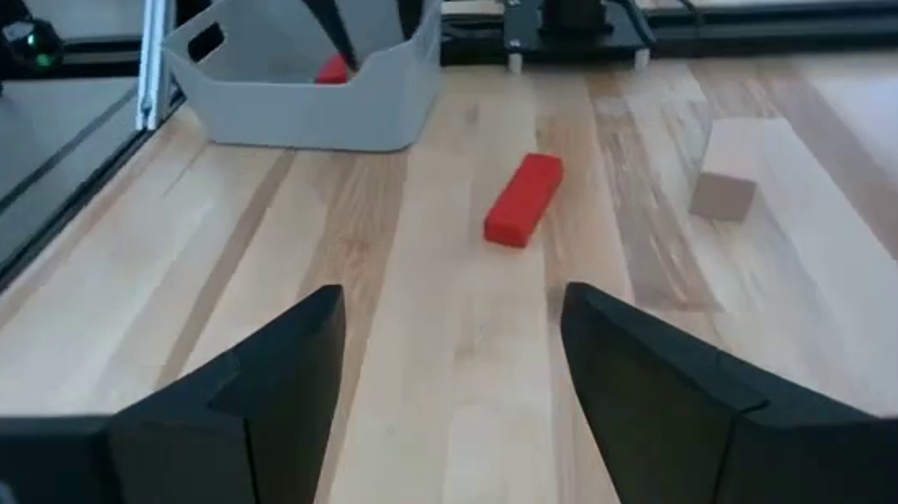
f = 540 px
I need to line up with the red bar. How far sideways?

Right 2.2 inches

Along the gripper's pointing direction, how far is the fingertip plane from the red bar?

Approx. 7.9 inches

